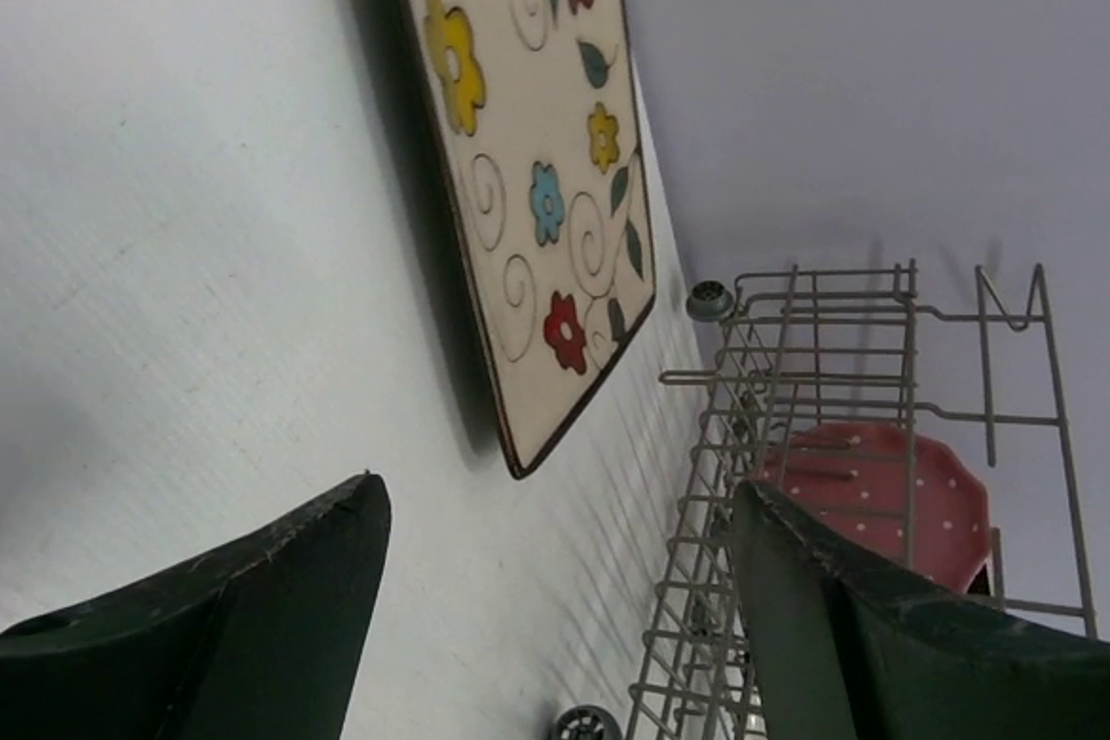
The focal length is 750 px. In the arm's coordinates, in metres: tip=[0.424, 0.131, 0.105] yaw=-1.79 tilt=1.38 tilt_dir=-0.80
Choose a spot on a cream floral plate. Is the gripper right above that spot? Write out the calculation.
Cream floral plate: at (518, 23)
Going straight down, the gripper lands at: (221, 488)
Gap right in the image ≈ 0.118 m
Gap up in the image ≈ 0.182 m
Image right, in the arm's axes = (cos(yaw), sin(yaw)) = (cos(-1.79), sin(-1.79)) = (-0.217, -0.976)
Image up, in the arm's axes = (-sin(yaw), cos(yaw)) = (0.976, -0.217)
Move = gap right × image right + gap up × image up = 0.118 × (-0.217, -0.976) + 0.182 × (0.976, -0.217) = (0.152, -0.155) m
Target = tip + move = (0.424, 0.131) + (0.152, -0.155) = (0.576, -0.024) m
Distance to move = √(0.152² + (-0.155)²) = 0.217 m
Lined up (within 0.02 m)? 0.217 ≥ 0.02, so no
